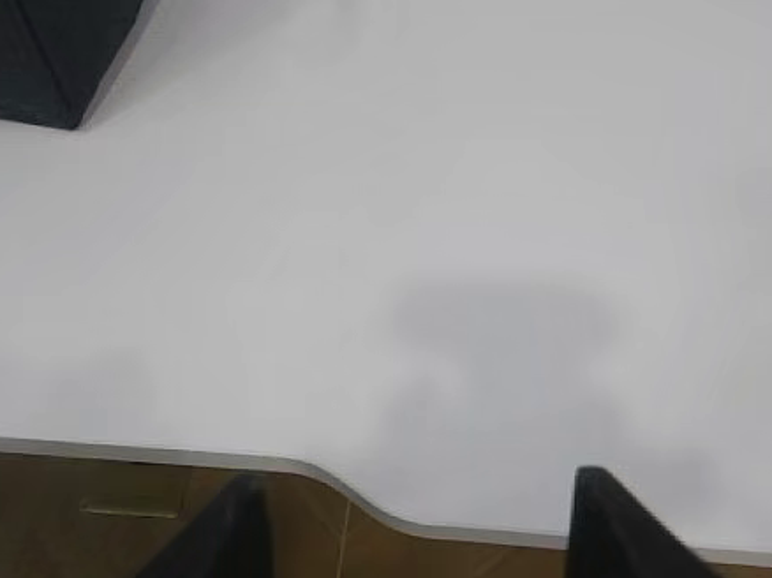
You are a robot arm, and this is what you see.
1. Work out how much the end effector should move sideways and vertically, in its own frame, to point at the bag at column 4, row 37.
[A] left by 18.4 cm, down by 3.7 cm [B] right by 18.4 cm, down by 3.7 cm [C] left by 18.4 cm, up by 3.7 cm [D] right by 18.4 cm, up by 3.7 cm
C
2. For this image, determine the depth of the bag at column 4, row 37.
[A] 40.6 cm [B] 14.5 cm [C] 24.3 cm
A
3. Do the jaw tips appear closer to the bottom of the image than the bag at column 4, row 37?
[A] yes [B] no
A
